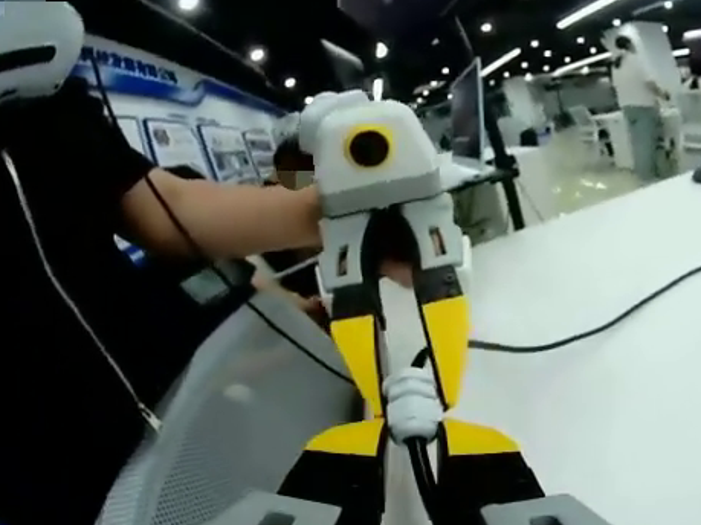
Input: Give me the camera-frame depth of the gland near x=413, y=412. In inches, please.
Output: 4.0 inches
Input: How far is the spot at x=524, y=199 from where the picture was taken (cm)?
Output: 188.7 centimetres
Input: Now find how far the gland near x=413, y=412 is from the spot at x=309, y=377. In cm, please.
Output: 26.3 centimetres
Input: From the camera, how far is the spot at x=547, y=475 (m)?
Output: 0.174 metres
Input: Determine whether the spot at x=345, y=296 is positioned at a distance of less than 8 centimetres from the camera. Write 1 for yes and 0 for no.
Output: 0
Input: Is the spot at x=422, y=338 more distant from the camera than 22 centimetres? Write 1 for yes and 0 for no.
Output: 1
